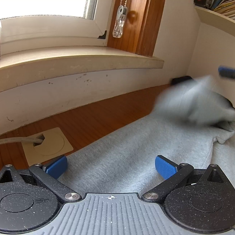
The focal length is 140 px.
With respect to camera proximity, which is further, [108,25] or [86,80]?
[108,25]

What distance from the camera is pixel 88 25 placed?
10.64 inches

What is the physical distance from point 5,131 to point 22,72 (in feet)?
0.360

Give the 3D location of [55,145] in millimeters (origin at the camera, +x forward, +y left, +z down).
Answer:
(171, 87, 39)

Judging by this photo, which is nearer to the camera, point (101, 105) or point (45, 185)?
point (45, 185)

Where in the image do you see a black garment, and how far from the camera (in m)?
[181,80], 0.620 m

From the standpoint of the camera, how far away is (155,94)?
1.357 ft

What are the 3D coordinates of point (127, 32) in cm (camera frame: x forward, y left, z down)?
(29.2, -2.8, -21.6)

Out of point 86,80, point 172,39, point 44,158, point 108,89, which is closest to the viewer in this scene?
point 44,158

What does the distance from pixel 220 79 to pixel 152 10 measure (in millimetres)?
689

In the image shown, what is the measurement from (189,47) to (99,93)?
651 mm

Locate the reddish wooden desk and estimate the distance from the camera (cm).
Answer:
(90, 119), 23.8 cm

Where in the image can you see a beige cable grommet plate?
(49, 142)

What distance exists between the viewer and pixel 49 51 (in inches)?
6.87

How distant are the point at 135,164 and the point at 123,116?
5.15 inches

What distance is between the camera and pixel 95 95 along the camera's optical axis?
285mm

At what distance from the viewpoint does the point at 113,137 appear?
0.192 meters

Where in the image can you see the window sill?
[65, 61]

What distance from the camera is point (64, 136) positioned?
0.190 meters

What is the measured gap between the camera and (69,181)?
120 millimetres

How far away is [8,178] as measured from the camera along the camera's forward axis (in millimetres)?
66
